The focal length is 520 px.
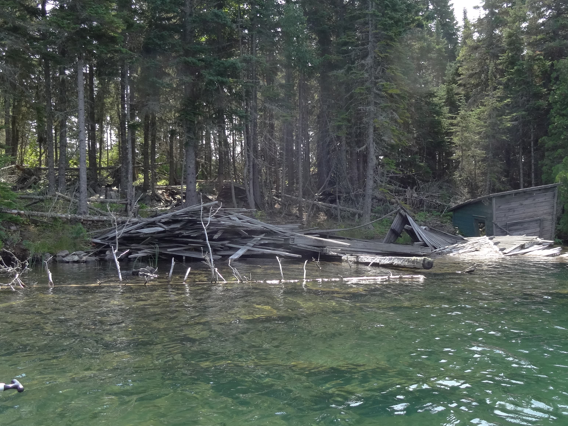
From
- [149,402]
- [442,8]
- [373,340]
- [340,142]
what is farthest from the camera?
[442,8]

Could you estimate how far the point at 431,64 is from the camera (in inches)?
2054

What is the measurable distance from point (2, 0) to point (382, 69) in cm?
1975

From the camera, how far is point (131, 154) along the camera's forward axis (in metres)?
26.7

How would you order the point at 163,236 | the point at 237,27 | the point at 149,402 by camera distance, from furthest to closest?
the point at 237,27 → the point at 163,236 → the point at 149,402

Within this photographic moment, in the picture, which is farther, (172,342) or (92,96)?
(92,96)

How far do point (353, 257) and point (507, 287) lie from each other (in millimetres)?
7401

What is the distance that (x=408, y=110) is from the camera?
3981cm

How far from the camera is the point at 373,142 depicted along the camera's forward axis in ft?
98.5

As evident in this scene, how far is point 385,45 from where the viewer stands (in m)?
30.8

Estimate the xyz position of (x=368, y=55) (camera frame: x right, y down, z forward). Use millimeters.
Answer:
(4877, -9025, 30359)

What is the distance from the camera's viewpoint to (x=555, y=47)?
4049cm

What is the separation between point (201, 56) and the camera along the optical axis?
26207 millimetres

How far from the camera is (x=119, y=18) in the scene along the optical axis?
24.6m

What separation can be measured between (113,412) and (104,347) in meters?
3.04

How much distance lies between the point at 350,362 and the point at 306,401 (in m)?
1.69

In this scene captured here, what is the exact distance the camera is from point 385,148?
3578cm

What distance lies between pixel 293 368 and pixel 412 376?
175 cm

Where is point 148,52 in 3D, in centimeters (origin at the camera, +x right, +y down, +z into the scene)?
(-700, -825, 2751)

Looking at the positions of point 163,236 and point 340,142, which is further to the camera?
point 340,142

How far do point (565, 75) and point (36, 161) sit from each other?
41681mm

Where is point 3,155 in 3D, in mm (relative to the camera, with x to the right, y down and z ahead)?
(-10910, -2185, 20581)
